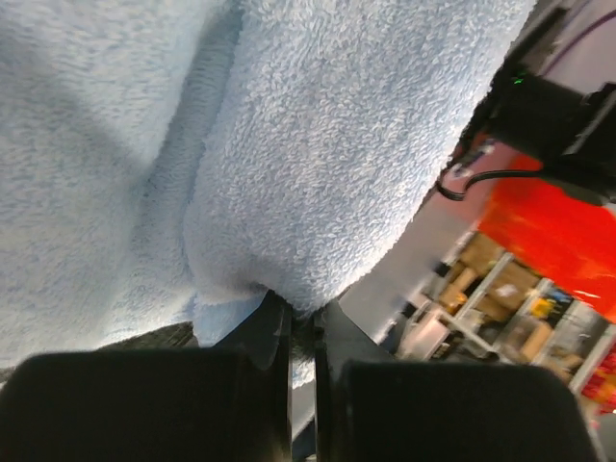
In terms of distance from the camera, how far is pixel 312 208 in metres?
0.113

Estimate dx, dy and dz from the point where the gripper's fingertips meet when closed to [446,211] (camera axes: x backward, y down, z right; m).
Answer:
(-0.336, -0.049, 0.179)

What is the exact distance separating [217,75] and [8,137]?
49 millimetres

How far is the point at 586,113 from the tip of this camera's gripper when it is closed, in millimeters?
284

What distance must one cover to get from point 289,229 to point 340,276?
0.021 metres

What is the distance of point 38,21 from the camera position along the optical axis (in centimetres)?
6.5

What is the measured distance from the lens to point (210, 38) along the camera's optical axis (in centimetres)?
9.1

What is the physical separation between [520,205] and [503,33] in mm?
541

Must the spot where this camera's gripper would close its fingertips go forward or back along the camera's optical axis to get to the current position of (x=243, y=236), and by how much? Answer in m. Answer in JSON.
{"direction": "back", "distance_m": 0.035}

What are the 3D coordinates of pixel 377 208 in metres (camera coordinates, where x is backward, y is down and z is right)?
(-0.118, -0.008, 0.021)

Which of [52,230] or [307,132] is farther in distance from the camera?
[307,132]

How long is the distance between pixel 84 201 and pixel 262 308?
52mm

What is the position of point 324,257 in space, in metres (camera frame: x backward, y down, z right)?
(-0.115, 0.007, 0.005)

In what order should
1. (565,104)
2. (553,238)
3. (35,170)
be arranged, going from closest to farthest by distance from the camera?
(35,170), (565,104), (553,238)

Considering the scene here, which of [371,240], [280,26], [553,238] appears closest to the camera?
[280,26]

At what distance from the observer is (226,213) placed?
0.369ft

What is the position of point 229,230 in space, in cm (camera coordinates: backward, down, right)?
(-11.4, -0.1, -2.4)

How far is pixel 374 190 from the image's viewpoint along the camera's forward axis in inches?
4.59

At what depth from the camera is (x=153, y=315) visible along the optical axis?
135 millimetres

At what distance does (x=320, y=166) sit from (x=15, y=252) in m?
0.078

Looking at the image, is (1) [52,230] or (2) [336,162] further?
(2) [336,162]

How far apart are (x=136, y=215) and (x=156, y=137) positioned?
0.085ft

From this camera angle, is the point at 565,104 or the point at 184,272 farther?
the point at 565,104

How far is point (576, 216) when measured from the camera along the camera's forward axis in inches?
20.26

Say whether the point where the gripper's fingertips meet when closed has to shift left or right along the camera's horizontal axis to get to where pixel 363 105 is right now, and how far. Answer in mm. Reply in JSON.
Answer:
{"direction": "right", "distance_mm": 18}

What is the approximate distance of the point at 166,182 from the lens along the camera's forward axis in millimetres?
109

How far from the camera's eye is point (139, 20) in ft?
0.245
